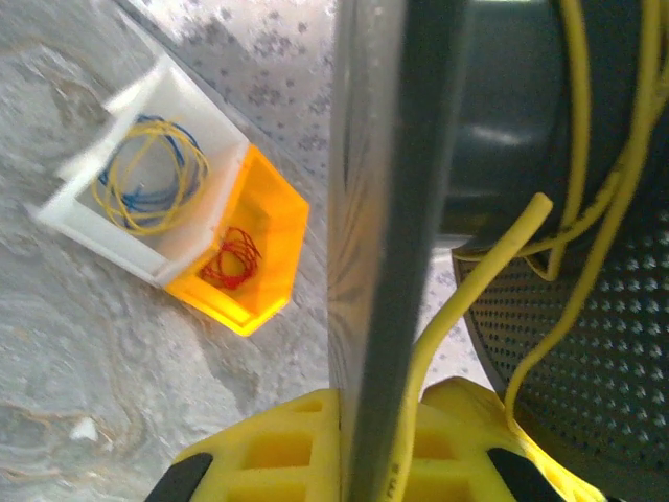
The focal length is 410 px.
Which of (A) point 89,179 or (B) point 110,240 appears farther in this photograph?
(B) point 110,240

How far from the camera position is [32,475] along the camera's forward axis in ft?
1.002

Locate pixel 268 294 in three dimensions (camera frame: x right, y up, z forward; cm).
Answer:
(-8.4, -5.0, 48.2)

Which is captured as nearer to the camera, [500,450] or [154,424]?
[500,450]

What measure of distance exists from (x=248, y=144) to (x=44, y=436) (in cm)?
32.4

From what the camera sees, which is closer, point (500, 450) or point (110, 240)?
point (500, 450)

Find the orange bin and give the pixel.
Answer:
(261,226)

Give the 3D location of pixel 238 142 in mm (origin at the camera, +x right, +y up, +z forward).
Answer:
(-110, 118, 446)

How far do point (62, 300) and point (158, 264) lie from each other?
81mm

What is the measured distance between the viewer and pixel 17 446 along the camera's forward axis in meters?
0.300

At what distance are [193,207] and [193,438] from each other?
0.240 meters

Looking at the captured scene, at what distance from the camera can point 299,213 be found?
0.529 metres

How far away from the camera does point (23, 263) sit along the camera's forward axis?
323mm

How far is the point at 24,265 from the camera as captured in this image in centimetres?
32.3

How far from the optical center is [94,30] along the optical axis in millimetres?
408

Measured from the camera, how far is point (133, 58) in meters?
0.440

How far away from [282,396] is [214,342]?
138 mm

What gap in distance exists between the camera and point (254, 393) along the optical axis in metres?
0.508

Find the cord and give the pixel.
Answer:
(450,324)
